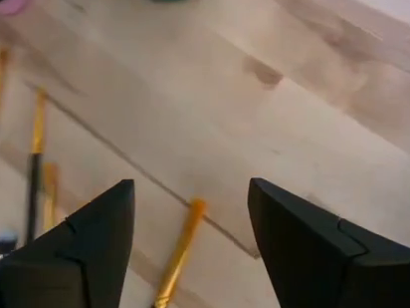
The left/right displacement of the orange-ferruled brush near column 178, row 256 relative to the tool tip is 0.5 cm left.
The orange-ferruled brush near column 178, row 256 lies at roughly 16.7 cm from the camera.
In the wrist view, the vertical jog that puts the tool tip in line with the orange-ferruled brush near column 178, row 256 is 6.0 cm down.
